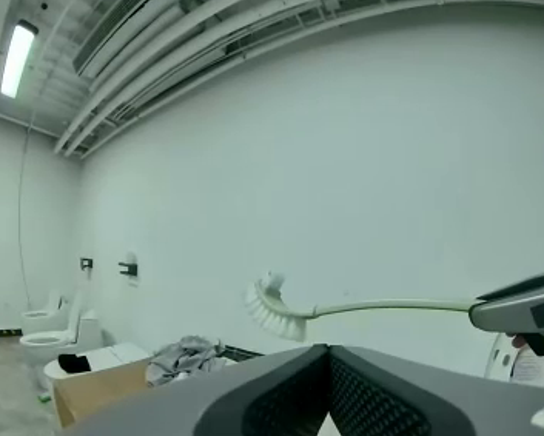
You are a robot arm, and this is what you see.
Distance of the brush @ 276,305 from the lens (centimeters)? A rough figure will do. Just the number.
30
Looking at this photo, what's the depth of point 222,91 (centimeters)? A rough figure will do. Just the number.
156
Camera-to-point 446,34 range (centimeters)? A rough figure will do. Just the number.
85
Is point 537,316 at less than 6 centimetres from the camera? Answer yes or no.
no
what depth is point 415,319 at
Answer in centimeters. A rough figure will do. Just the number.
72
